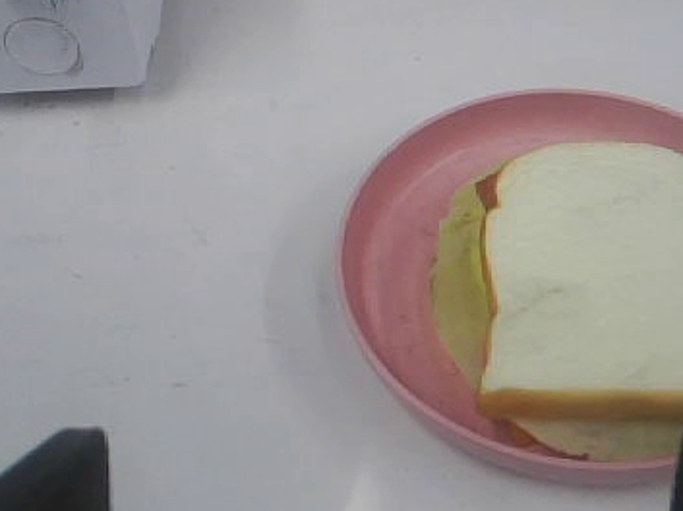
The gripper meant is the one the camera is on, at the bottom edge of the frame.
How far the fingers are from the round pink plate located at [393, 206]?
13.5 inches
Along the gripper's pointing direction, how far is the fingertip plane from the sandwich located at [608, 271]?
9.9 inches
